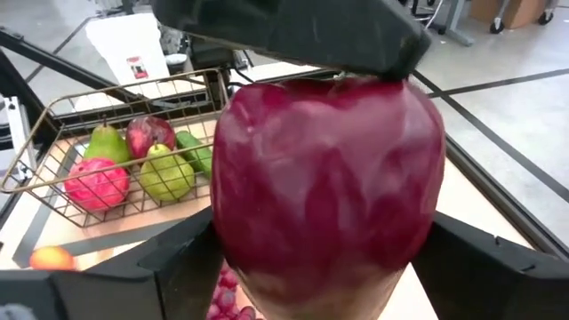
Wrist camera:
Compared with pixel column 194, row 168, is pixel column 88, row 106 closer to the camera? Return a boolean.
false
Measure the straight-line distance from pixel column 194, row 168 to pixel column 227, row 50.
My estimate is 25.4 centimeters.
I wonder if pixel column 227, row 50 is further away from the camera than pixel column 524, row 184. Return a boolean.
false
